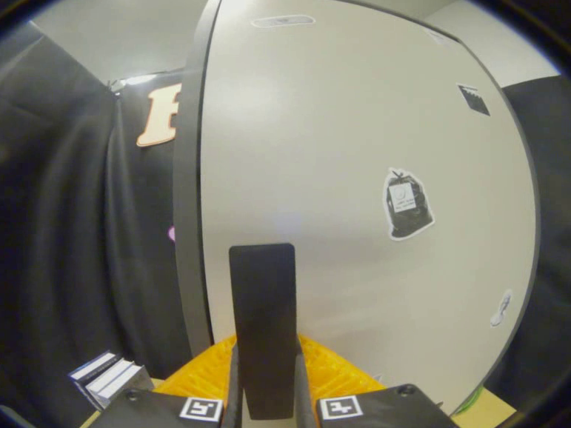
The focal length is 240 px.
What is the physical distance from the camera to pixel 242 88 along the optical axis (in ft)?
0.499

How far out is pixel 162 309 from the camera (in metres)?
0.651

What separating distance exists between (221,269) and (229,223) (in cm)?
3.3

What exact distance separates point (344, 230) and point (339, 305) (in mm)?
55

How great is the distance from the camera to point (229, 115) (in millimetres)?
150

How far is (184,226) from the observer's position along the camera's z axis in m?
0.144

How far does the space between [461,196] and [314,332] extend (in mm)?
163

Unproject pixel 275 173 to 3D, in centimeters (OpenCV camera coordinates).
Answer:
(-0.6, -2.9, 14.9)

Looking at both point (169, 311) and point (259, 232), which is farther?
point (169, 311)

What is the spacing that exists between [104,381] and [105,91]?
112.1 cm

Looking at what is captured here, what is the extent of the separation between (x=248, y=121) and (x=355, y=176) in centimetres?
8.2

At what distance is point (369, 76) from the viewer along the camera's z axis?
0.521 feet

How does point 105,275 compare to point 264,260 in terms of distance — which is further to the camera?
point 105,275

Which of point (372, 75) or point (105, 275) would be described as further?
point (105, 275)

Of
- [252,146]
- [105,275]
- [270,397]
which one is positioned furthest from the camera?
[105,275]

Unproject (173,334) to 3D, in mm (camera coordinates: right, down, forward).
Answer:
(-367, 447, 643)

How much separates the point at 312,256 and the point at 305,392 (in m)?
0.091

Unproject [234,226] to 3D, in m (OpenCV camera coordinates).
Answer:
(-0.031, 0.008, 0.144)

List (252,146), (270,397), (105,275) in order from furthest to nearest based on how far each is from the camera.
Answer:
(105,275), (252,146), (270,397)

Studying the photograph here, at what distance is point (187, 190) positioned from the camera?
0.145 meters

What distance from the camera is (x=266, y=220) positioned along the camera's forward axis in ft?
0.479

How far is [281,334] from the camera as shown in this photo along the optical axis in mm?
101

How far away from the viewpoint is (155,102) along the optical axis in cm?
72.1
